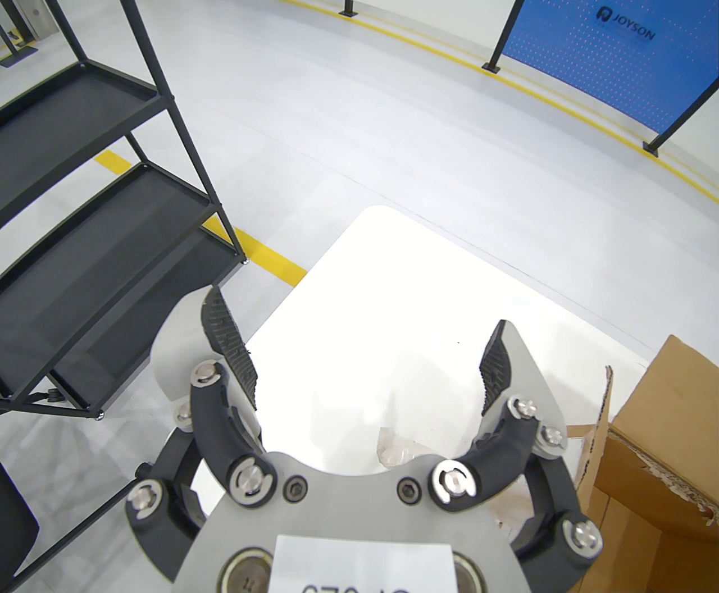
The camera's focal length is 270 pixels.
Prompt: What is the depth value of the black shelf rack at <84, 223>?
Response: 0.813 m

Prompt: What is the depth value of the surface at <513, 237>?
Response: 1.357 m

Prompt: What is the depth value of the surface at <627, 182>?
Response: 1.640 m

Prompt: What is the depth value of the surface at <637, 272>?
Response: 1.340 m

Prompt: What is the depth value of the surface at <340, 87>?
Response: 1.739 m

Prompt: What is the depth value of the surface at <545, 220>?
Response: 1.423 m

